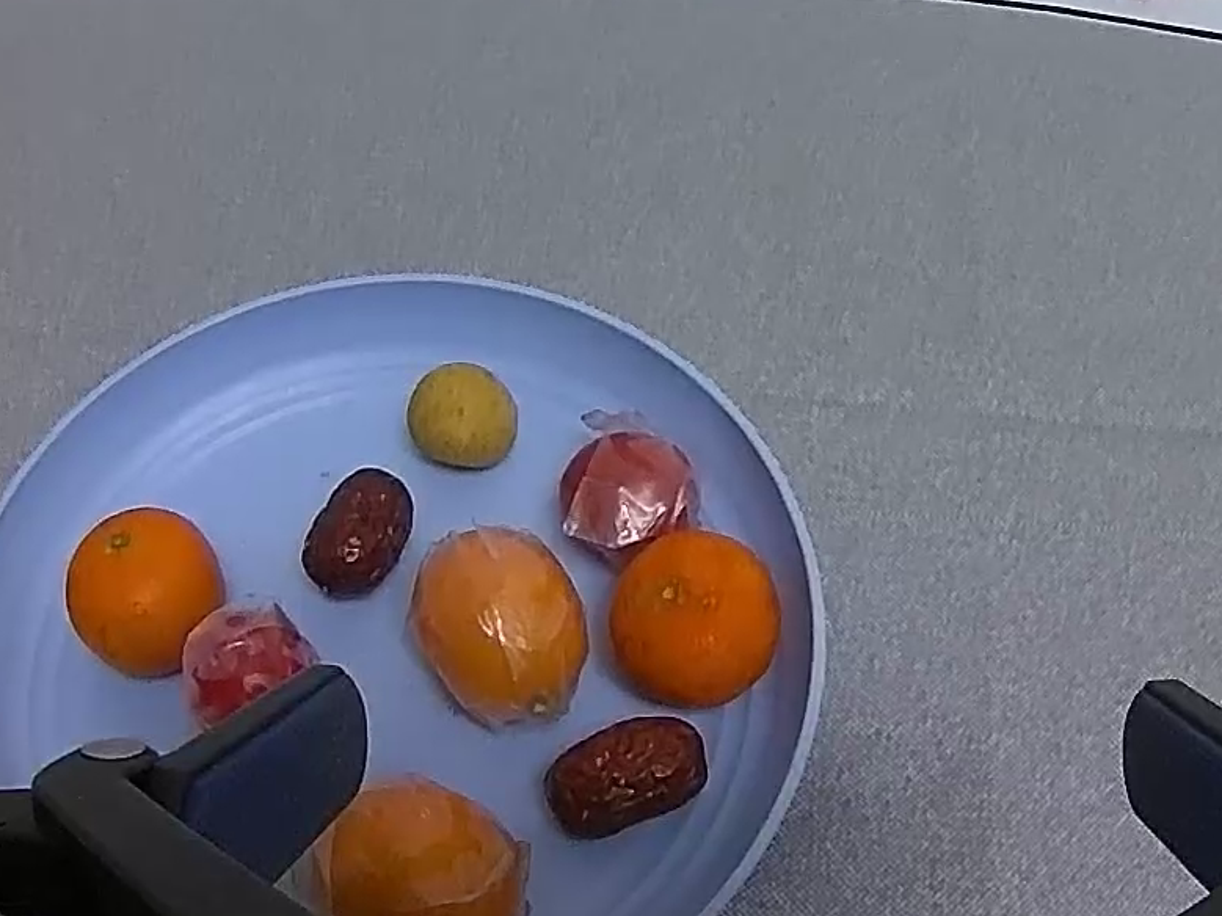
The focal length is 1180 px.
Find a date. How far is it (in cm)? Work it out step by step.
Location: (639, 769)
Opposite edges: (548, 804), (702, 745)
Apparent size = sqrt((702 - 548)^2 + (804 - 745)^2) = 165 px
Real size ≈ 3.3 cm
Depth = focal length * real size / apparent size = 1180 * 3.3 / 165 = 23.6 cm
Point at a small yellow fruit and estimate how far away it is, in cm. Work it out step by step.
Location: (463, 422)
Opposite edges: (407, 415), (516, 415)
Apparent size = 516 - 407 = 109 px
Real size ≈ 2.7 cm
Depth = focal length * real size / apparent size = 1180 * 2.7 / 109 = 29.2 cm
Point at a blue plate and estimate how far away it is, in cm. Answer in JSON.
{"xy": [237, 422], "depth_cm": 29.0}
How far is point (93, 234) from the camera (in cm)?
34.5
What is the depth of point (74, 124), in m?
0.379
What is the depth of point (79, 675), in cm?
24.1
